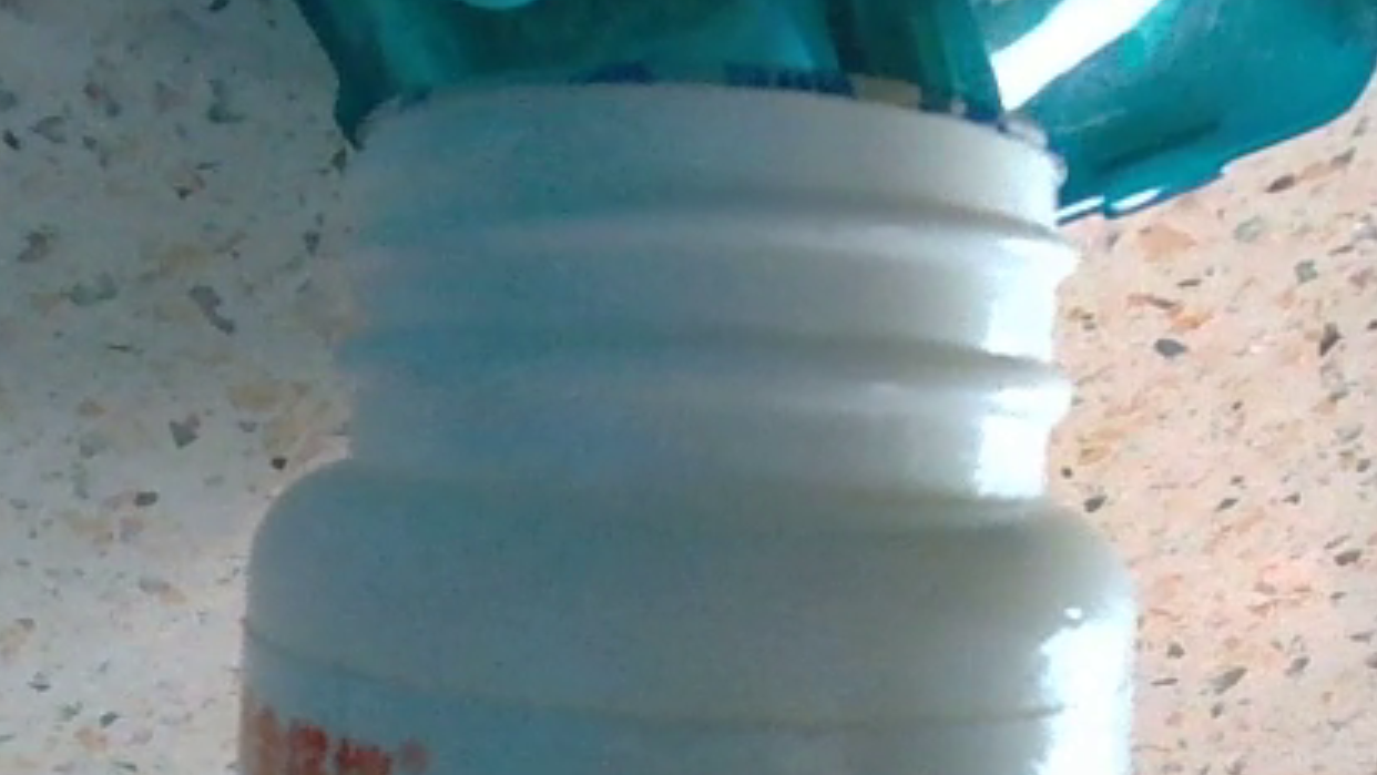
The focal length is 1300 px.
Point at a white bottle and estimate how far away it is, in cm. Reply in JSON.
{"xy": [686, 713], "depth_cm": 4.6}
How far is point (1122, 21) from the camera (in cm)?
7.2
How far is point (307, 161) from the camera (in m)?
0.098
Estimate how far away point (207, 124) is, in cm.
9.6
